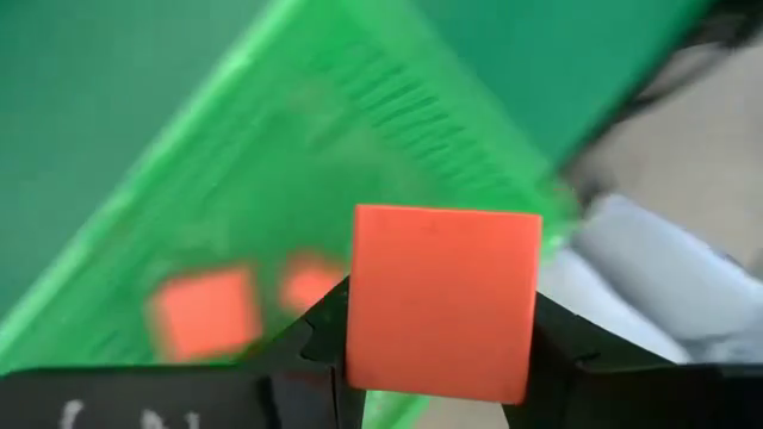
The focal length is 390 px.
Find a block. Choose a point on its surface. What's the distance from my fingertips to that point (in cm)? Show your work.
Where the fingertips would meet: at (420, 285), depth ≈ 11.0 cm
Block: at (444, 275), depth ≈ 6.7 cm
Ahead = object depth − fingertip depth = 6.7 − 11.0 = -4.3 cm
Right of the fingertips ≈ 0.0 cm
Down from the fingertips ≈ -0.9 cm
Total distance = √(ahead² + right² + down²) = √((-4.3)² + 0.0² + (-0.9)²) = 4.4 cm
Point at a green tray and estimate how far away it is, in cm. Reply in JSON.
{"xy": [340, 118], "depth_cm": 15.8}
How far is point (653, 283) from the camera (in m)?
0.56
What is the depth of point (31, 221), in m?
0.13
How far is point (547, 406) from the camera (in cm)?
6.6
